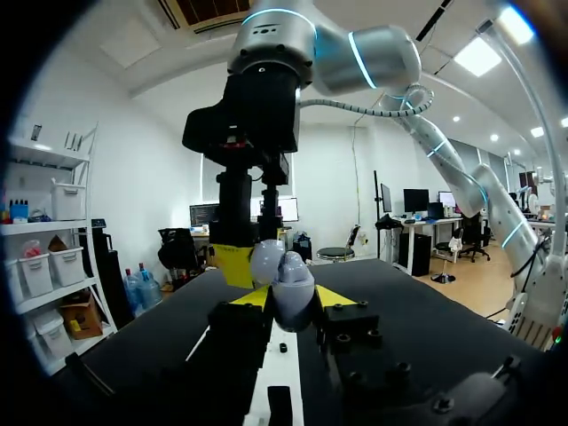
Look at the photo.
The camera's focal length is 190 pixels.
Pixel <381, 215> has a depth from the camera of 279 centimetres.
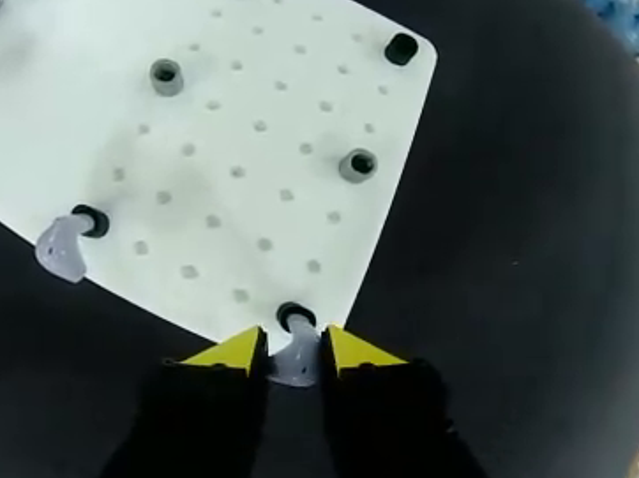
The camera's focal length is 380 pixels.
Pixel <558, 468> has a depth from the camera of 18 centimetres.
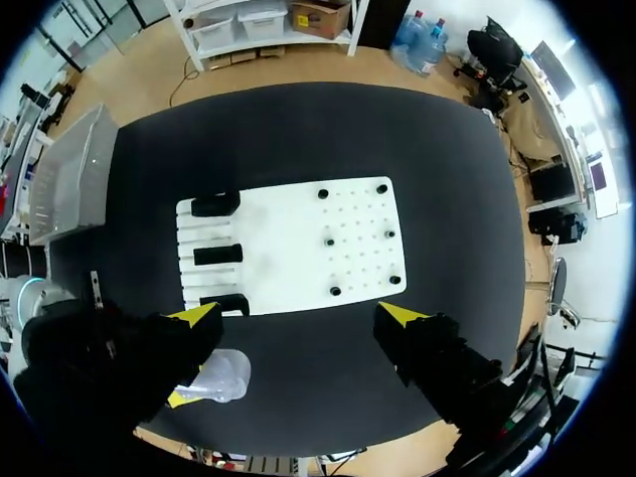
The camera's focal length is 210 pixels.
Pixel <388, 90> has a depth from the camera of 30 centimetres.
